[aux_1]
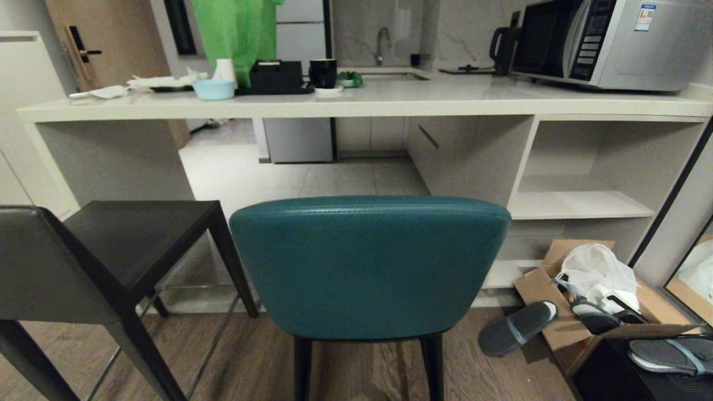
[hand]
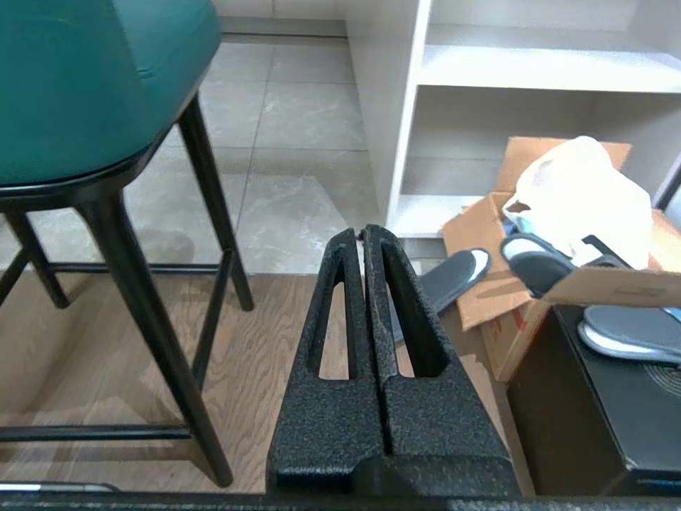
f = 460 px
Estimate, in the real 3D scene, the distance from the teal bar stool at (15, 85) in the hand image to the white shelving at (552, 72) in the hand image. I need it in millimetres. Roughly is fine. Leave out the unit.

830

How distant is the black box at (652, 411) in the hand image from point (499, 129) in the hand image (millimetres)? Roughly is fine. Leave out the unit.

858

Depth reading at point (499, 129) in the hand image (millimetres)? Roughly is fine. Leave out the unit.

1234

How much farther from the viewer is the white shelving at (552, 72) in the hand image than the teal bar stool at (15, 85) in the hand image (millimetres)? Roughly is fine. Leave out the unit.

542

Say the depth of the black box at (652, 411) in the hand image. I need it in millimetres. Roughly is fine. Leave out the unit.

559

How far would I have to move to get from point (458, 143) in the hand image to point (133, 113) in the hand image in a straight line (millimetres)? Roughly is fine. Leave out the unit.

1020

